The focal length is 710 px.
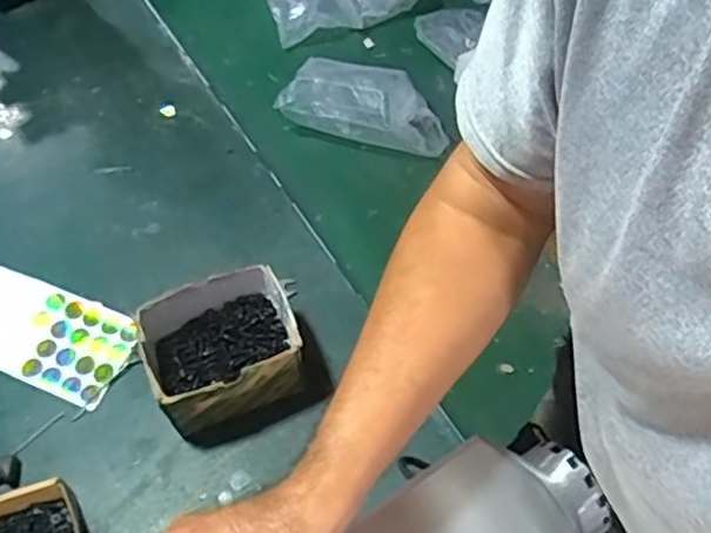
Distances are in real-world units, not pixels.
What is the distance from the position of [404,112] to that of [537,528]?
60.13 inches

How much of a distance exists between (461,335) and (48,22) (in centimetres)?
95.8

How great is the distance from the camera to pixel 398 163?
6.121ft

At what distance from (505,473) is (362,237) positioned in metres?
1.24

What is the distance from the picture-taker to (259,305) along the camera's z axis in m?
0.76

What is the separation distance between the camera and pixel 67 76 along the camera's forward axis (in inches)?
40.85

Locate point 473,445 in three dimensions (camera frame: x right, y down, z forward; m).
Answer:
(0.089, 0.135, 0.528)

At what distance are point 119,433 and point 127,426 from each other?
1.0 centimetres

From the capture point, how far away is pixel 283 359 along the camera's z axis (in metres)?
0.68

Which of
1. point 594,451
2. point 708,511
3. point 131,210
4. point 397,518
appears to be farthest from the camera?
point 131,210

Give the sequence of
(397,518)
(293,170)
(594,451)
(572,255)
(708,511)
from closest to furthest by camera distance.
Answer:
(708,511)
(572,255)
(594,451)
(397,518)
(293,170)

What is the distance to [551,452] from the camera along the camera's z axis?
567mm

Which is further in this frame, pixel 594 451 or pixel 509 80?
pixel 594 451

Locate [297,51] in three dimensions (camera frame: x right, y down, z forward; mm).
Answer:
(-172, -646, 2128)

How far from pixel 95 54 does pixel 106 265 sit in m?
0.40

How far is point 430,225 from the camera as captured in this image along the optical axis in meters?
0.45

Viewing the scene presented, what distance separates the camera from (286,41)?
84.42 inches

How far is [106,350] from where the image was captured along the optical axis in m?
0.78

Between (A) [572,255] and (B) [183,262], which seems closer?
(A) [572,255]

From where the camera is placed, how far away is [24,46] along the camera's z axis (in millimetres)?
1095

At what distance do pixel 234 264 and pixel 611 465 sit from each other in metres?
0.55

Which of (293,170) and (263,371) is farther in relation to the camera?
(293,170)

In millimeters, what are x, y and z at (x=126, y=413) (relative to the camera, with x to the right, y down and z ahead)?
(-240, 155, 755)
